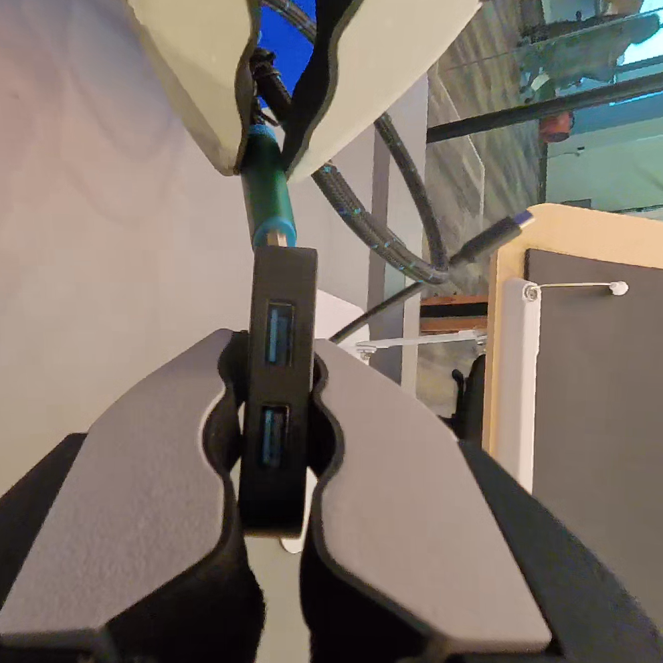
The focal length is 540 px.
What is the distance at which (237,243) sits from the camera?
38.7 cm

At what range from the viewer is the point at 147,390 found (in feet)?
0.33

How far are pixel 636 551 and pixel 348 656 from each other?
1.407ft

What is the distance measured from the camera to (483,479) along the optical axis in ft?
0.28

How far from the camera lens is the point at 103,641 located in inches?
2.21

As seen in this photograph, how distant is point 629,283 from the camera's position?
44.6cm

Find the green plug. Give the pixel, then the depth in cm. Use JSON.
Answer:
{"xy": [267, 194], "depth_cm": 12.5}

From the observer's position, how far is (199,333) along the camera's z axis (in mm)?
346

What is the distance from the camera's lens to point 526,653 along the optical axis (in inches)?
2.41

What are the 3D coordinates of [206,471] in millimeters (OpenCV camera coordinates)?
(-20, 22, 82)

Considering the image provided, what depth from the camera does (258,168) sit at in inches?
5.09

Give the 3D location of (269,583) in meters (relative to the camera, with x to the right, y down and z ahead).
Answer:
(-0.051, 0.201, 0.404)
